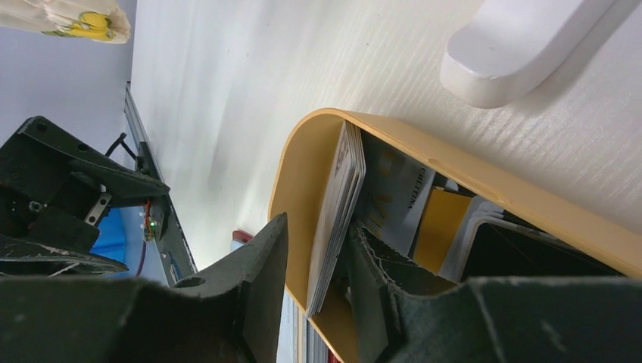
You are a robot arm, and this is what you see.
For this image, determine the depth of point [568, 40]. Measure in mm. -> 102mm.
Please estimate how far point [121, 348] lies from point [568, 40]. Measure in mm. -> 135mm.
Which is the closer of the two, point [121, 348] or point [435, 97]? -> Point [121, 348].
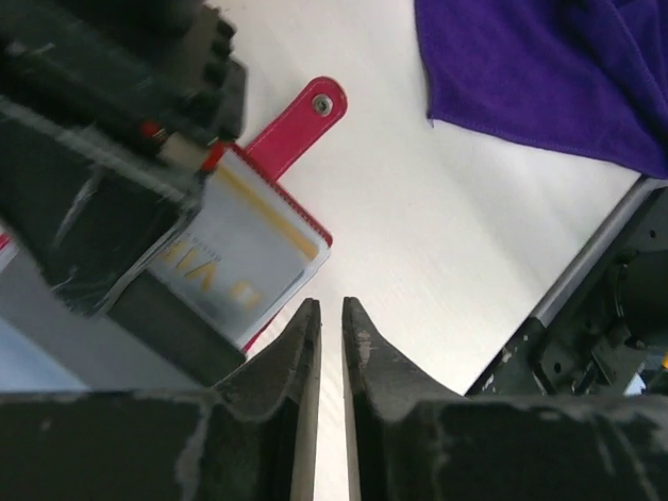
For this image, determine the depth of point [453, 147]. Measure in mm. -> 274mm.
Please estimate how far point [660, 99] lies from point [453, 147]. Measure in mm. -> 184mm.
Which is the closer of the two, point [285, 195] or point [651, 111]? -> Point [285, 195].
